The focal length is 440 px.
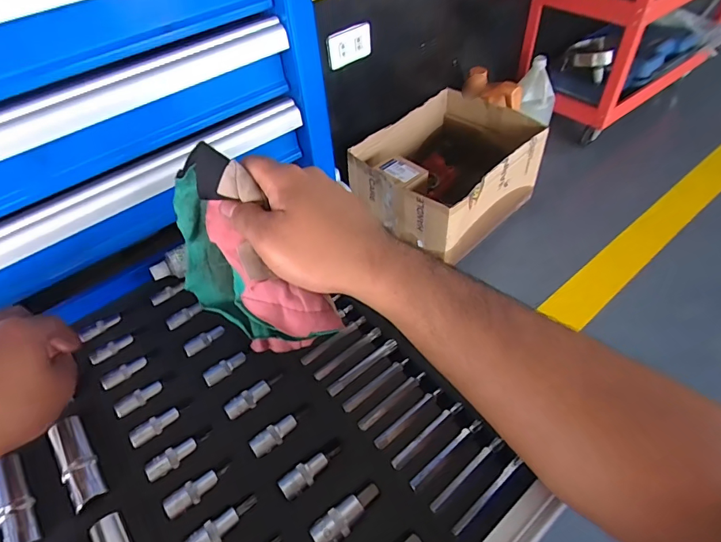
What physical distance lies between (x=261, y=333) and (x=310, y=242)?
106mm

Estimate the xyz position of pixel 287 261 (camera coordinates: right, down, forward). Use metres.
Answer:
(-0.046, -0.006, 0.278)

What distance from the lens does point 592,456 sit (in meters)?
0.232

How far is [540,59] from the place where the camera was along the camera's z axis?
1352mm

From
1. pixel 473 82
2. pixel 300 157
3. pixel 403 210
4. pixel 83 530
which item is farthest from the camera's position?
pixel 473 82

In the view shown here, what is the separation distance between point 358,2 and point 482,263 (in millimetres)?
841

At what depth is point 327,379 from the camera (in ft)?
1.216

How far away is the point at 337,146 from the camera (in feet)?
3.815

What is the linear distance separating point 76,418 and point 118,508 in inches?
3.50

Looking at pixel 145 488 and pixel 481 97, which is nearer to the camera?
pixel 145 488

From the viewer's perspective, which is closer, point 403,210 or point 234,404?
point 234,404

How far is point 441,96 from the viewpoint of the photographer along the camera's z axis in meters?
1.347

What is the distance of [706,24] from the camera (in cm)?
149.7

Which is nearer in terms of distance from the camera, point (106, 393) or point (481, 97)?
point (106, 393)

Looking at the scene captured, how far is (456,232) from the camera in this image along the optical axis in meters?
1.051

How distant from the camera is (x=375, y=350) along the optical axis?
388mm

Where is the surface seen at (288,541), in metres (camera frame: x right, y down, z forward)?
(-0.048, 0.180, 0.296)

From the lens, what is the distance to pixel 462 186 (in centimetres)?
138.4

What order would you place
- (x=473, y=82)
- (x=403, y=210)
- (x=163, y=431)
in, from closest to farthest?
1. (x=163, y=431)
2. (x=403, y=210)
3. (x=473, y=82)

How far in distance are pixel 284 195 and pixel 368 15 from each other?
956 mm

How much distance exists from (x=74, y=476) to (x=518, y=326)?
1.097ft

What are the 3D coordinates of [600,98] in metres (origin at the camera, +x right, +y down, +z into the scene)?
(0.728, -0.523, 1.349)

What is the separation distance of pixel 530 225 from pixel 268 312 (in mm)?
1167
